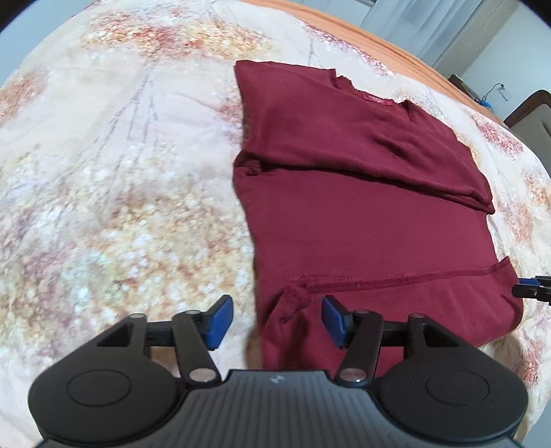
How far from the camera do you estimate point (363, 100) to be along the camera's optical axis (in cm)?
30.2

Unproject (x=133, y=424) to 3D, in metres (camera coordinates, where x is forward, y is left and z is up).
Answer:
(0.038, 0.032, -0.041)

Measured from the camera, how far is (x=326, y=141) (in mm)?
257

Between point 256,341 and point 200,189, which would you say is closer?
point 256,341

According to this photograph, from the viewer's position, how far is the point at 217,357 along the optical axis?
0.159 meters

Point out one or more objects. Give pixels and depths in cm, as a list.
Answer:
- shirt (362,214): 24.2 cm
- bedspread (121,207): 16.9 cm

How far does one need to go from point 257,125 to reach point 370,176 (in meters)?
0.137

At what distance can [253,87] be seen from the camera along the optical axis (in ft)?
0.808

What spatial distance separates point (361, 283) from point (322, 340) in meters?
0.063

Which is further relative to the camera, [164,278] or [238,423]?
[164,278]

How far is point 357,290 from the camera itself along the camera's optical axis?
0.198 metres

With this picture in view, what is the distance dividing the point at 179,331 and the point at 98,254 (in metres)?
0.117

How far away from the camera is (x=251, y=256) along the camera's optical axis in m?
0.197

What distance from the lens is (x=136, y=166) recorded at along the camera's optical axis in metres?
0.184

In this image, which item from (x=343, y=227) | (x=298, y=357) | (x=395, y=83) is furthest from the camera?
(x=395, y=83)

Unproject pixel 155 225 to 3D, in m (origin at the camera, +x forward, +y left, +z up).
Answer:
(0.176, 0.091, 0.010)

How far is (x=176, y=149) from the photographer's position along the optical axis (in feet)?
0.673

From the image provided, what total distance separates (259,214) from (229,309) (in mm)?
99
